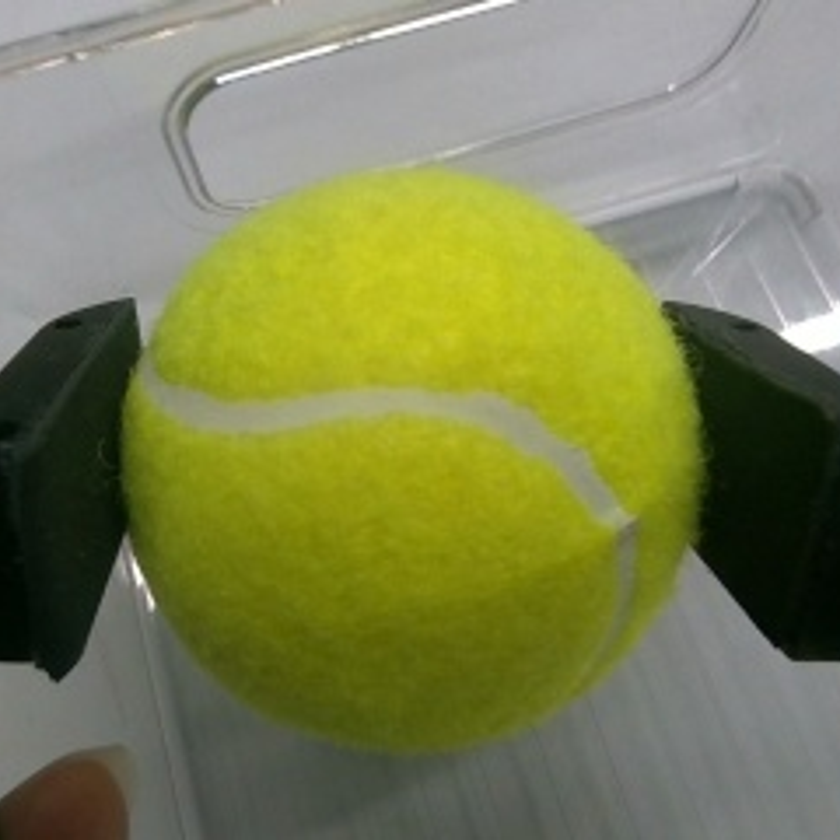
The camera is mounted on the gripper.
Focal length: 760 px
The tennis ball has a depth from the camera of 7.4 centimeters.
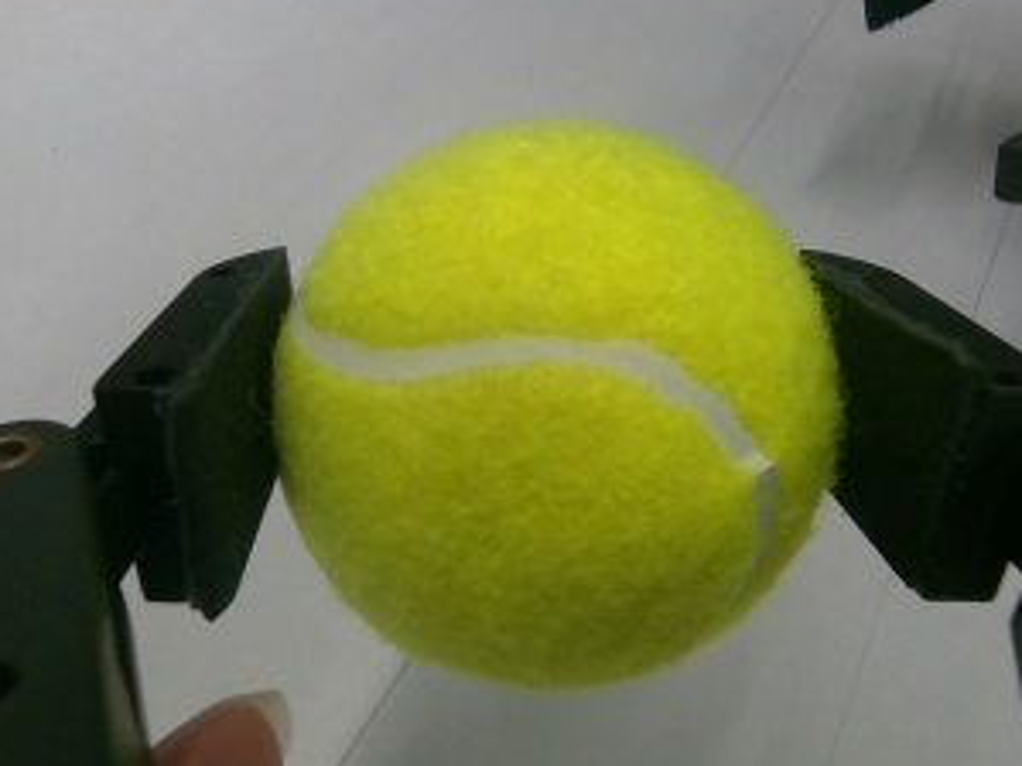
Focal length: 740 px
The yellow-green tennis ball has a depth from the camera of 7.5 centimeters.
